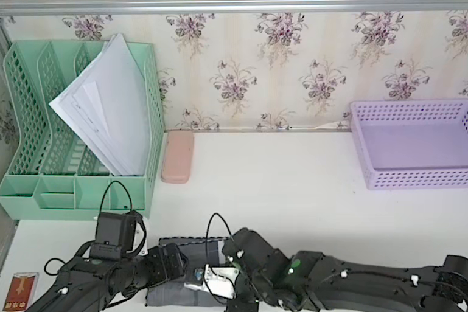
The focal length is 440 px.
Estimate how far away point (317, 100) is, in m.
1.209
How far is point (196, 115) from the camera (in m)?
1.231
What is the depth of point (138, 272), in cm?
75.8
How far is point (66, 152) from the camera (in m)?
1.165
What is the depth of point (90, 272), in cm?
62.5
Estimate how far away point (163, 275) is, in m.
0.786
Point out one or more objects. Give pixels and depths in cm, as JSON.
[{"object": "pink eraser block", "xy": [178, 151], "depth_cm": 118.1}, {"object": "white paper sheets", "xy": [107, 104], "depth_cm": 96.6}, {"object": "purple plastic basket", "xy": [442, 142], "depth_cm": 119.8}, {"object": "green mesh file organizer", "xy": [53, 173], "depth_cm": 109.1}]
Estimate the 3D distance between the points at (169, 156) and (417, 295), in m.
0.791
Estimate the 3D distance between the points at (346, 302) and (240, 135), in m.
0.721
